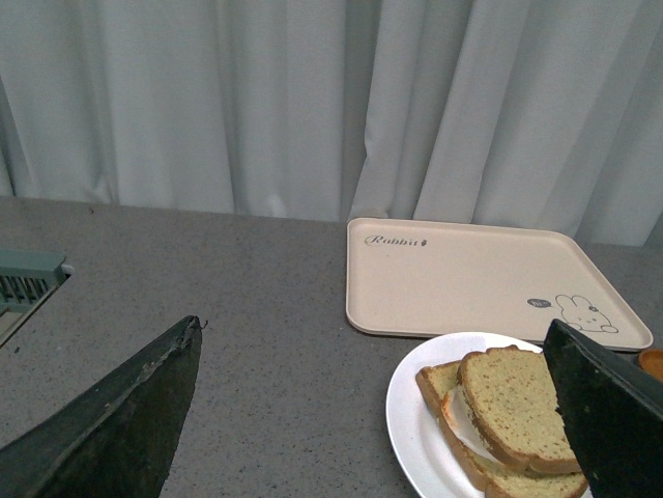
Would a gripper nudging the top slice at (514, 404) straight to the image's closest side edge push it right or left?
a: right
b: left
a
Would someone who claims the top slice at (514, 404) lies left of the image centre be mistaken?
a: no
b: yes
b
